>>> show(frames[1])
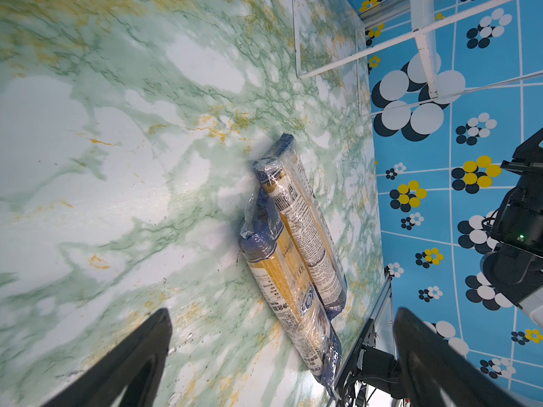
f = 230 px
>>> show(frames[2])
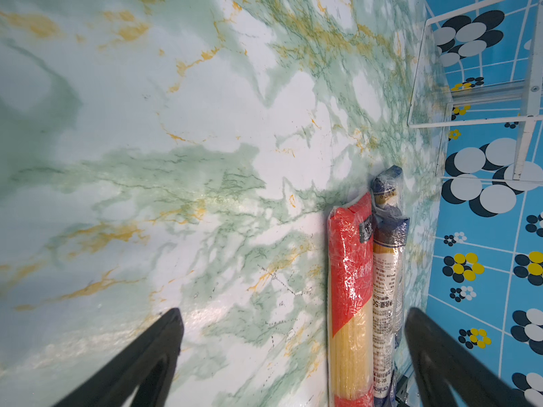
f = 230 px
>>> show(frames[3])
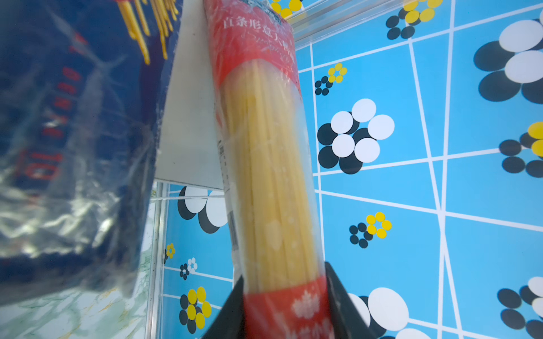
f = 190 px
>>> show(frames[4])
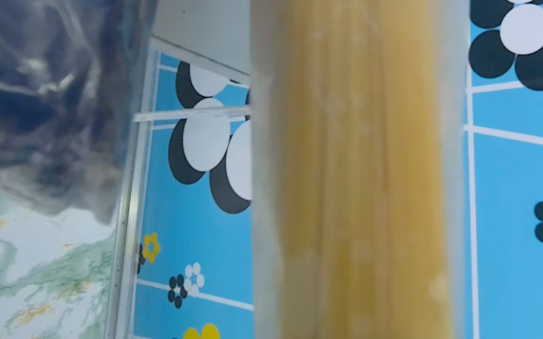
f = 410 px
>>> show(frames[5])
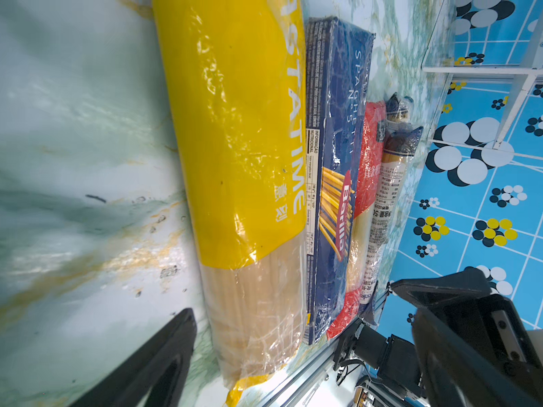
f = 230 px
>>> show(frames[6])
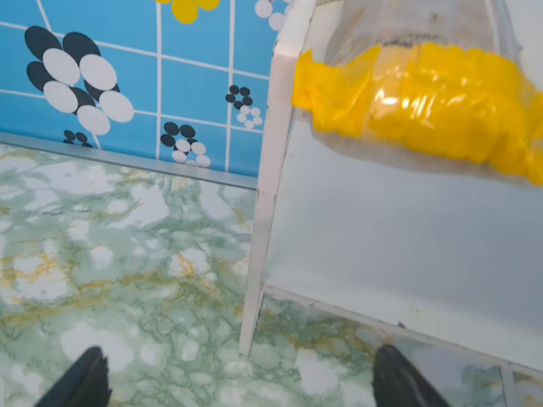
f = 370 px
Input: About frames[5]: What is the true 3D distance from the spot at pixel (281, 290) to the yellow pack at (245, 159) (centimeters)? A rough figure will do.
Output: About 9 centimetres.
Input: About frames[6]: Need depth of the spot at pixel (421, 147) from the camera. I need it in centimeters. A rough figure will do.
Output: About 12 centimetres.
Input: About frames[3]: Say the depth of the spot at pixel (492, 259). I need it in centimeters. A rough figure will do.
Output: About 21 centimetres.
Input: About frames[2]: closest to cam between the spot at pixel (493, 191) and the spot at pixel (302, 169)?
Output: The spot at pixel (302, 169).
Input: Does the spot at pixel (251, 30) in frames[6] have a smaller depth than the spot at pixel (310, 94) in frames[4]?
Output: No.
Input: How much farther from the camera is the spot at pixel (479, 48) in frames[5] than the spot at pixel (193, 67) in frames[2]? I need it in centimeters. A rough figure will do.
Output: 43 centimetres.
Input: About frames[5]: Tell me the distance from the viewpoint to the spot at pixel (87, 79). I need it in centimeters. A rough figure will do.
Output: About 9 centimetres.
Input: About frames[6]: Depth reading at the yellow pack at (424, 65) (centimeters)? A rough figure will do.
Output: About 12 centimetres.
